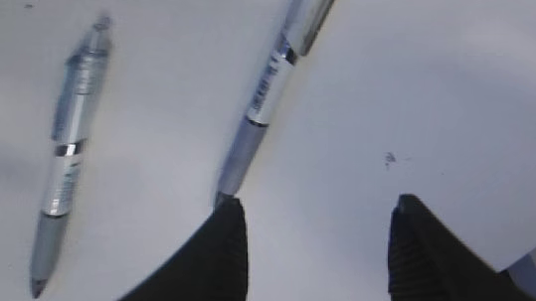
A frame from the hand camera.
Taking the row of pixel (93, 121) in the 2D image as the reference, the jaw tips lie below it.
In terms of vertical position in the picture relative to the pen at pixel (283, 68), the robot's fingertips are further down.
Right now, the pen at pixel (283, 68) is 4.0 inches from the gripper tips.
